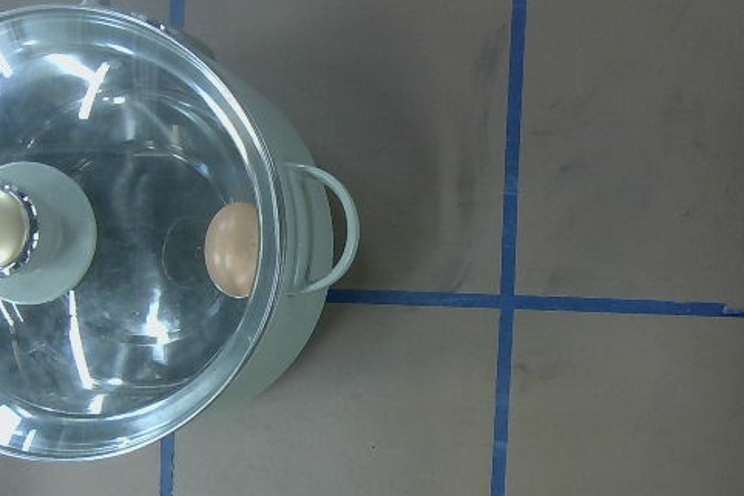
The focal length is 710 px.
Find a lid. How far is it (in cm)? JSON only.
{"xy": [107, 142], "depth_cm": 45.2}
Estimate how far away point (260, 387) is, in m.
0.45
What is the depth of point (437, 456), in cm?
51.7
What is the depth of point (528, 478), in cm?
51.6
